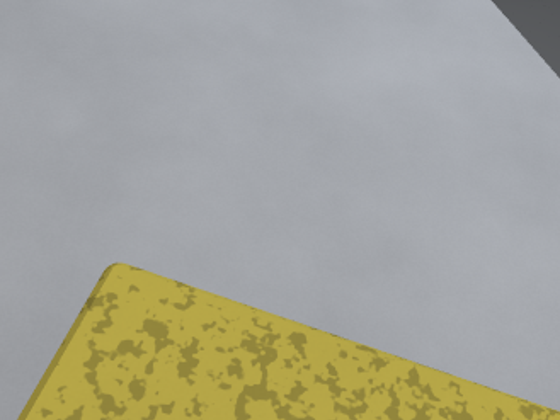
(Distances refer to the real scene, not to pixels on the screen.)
How far would I have to move to get from the spot at pixel 412,390 to the spot at pixel 102,186 in a straight line? Answer in a sentence.
The distance is about 110 millimetres.
Compute the depth of the spot at pixel 412,390 in camera coordinates. Answer in a sentence.
I'd say 152 millimetres.
I'm trying to figure out if the spot at pixel 102,186 or the spot at pixel 67,24 is closer to the camera. Which? Tell me briefly.
the spot at pixel 102,186
I need to know if the spot at pixel 223,153 is closer than 300 millimetres to the camera.
yep
The spot at pixel 24,94 is how far from the camera? Tell me briefly.
237 millimetres, roughly.
camera-to-spot at pixel 474,121 minus camera-to-spot at pixel 179,232? Tell me briefly.
by 48 millimetres
How far is it from the spot at pixel 474,121 over to the spot at pixel 223,153? Tell me briefly.
Roughly 88 millimetres in a straight line.
